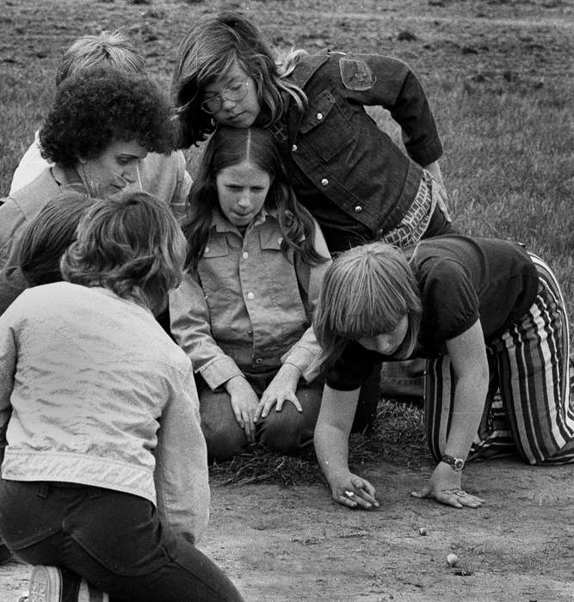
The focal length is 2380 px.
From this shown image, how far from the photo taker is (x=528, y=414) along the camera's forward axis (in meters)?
9.54

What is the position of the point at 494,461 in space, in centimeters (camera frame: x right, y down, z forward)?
(86, 66, 981)

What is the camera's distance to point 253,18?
26.9 m

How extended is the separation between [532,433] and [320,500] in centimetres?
109

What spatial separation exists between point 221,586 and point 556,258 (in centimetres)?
810

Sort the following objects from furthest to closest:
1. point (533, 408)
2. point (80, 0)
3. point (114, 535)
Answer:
point (80, 0)
point (533, 408)
point (114, 535)

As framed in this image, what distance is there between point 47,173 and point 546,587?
8.78 ft

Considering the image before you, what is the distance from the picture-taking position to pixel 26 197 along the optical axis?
347 inches

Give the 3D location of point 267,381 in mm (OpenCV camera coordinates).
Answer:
(-83, 336, 9930)

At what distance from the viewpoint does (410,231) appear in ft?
32.2

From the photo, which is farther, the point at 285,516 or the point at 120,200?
the point at 285,516

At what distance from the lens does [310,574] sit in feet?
25.2

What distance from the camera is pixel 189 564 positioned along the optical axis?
19.9 feet

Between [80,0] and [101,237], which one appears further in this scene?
[80,0]

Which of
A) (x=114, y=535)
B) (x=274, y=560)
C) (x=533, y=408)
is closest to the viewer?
(x=114, y=535)

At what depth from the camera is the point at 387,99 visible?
32.2 feet

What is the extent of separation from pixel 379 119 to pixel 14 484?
1332 cm

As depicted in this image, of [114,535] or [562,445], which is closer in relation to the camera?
[114,535]

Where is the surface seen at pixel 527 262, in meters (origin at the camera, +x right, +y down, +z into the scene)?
(0.93, -0.15, 9.24)

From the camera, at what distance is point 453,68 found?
933 inches

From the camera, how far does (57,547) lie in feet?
19.0

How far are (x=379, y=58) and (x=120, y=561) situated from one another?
14.7 ft

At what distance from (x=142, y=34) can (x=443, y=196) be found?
14.7 metres
